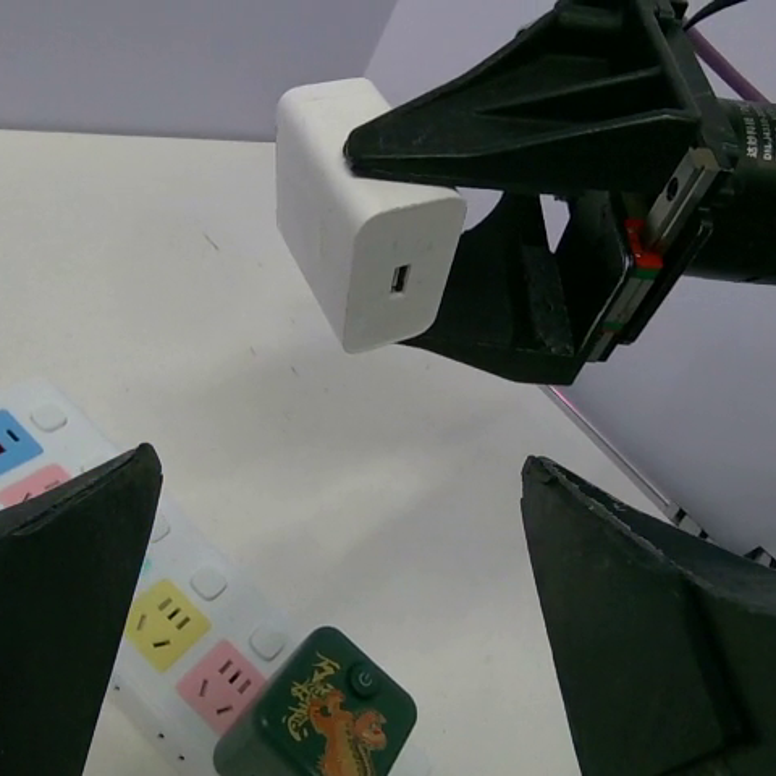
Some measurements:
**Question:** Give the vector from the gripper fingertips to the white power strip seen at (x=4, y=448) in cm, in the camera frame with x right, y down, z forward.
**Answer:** [-17.6, 1.1, 16.9]

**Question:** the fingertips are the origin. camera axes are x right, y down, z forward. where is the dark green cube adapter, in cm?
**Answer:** [-0.7, 10.8, 9.5]

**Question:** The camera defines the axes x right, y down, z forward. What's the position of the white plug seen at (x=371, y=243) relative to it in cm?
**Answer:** [0.2, -3.7, 15.9]

